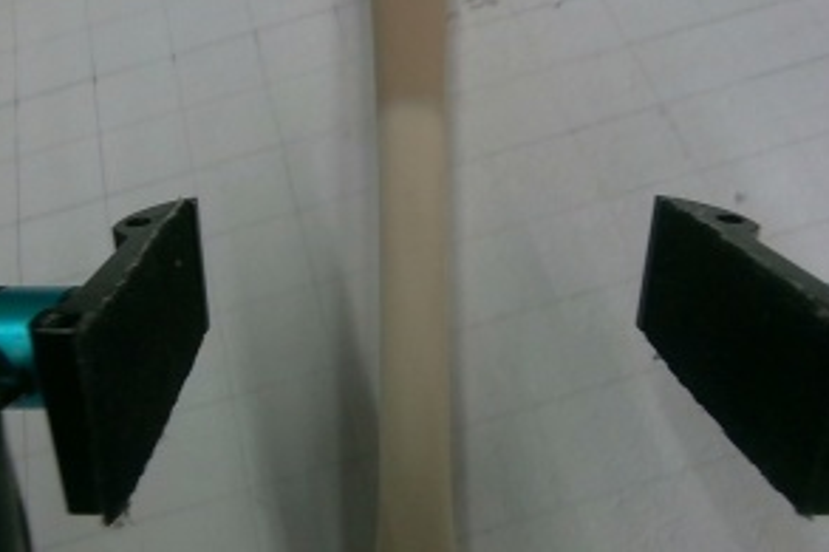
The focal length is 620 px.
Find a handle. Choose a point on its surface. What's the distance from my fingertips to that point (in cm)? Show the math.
Where the fingertips would meet: pixel (407, 247), depth: about 11.2 cm
Handle: pixel (411, 157), depth: about 15.2 cm
Forward = object depth - fingertip depth = 15.2 - 11.2 = 4.0 cm
Right of the fingertips: about 0.4 cm
Down from the fingertips: about -2.0 cm
Distance = sqrt(forward^2 + right^2 + down^2) = sqrt(4.0^2 + 0.4^2 + (-2.0)^2) = 4.5 cm
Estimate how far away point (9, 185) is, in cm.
16.4
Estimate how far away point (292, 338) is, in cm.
13.9
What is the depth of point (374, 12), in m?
0.173
